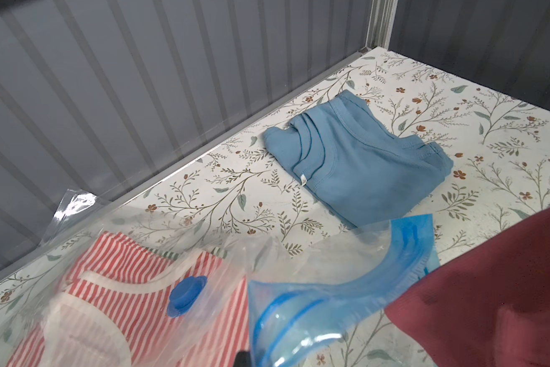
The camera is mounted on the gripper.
Q: What does the blue garment @ [369, 172] measure across?
A: 9.0 in wide.
